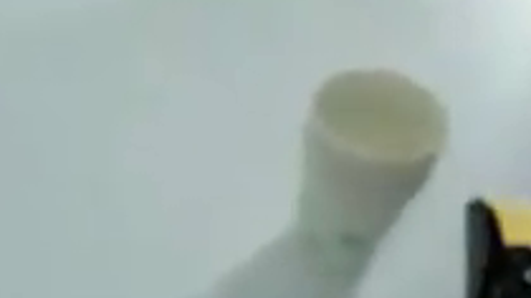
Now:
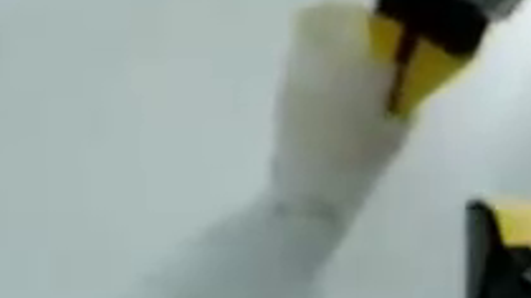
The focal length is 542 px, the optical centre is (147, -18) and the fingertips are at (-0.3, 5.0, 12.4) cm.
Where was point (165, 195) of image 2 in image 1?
[192, 231]
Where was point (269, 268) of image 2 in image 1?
out of view
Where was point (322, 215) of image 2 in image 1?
[352, 244]
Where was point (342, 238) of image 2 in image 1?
[369, 262]
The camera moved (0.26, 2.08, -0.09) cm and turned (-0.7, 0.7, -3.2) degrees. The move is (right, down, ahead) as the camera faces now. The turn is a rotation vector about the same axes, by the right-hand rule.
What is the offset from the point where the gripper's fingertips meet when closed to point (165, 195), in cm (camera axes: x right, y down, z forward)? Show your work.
In image 1: (192, 231)
Lens distortion: too large to triangulate
Estimated depth ≈ 31.1 cm
Right of the camera ≈ 1.1 cm
Down from the camera ≈ 13.0 cm
Offset = (right, down, depth) - fingertips = (1.1, 13.0, 31.1) - (-0.3, 5.0, 12.4) = (1.4, 8.0, 18.7) cm
Between the fingers? no
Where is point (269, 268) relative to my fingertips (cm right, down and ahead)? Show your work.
In image 1: out of view, so can't triangulate
Estimated depth ≈ 26.3 cm
Right of the camera ≈ 6.7 cm
Down from the camera ≈ 15.8 cm
Offset = (right, down, depth) - fingertips = (6.7, 15.8, 26.3) - (-0.3, 5.0, 12.4) = (7.0, 10.8, 13.9) cm
Between the fingers? no
